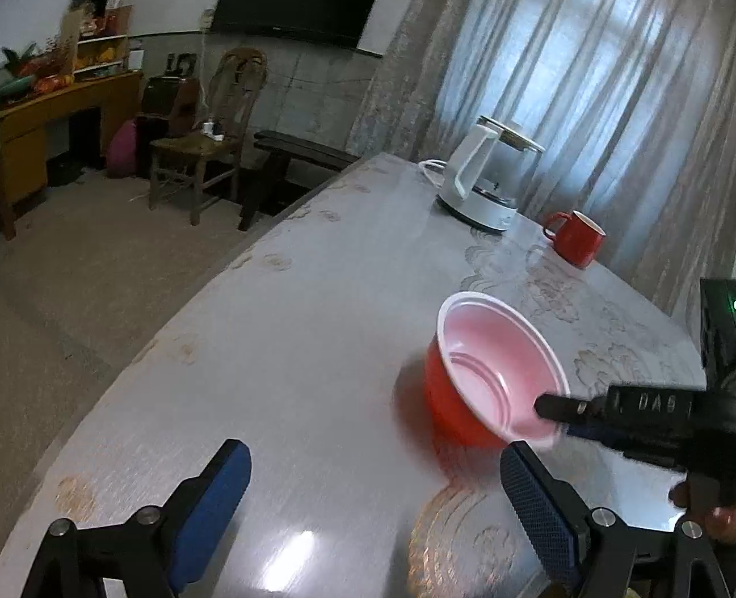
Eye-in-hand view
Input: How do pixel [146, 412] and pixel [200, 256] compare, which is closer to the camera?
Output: pixel [146, 412]
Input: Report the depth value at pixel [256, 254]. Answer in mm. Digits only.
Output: 302
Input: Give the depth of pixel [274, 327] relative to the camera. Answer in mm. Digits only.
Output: 243
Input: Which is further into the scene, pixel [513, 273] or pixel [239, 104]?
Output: pixel [239, 104]
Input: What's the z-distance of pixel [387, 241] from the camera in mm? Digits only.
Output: 392
